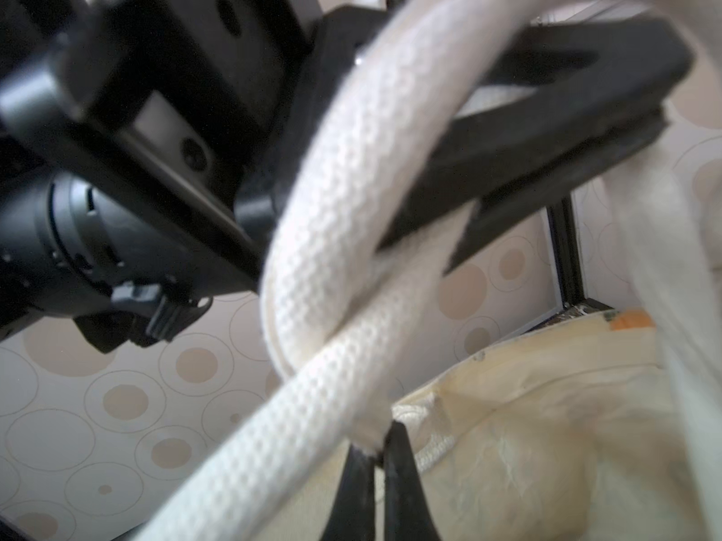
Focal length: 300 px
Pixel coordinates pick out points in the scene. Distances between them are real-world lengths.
The distance from the spot at pixel (363,447) to the spot at pixel (291,95) is 3.1 inches.
Relative to the camera, the spot at pixel (97,436) sits at a depth of 19.1 inches.
The spot at pixel (291,95) is at a depth of 2.6 inches.
Taking depth into account, the spot at pixel (136,272) and the spot at pixel (47,449) are 23.9 inches apart.
The z-distance from the camera to the spot at pixel (136,272) is 3.4 inches.
The camera sees the spot at pixel (587,269) at a depth of 21.5 inches.
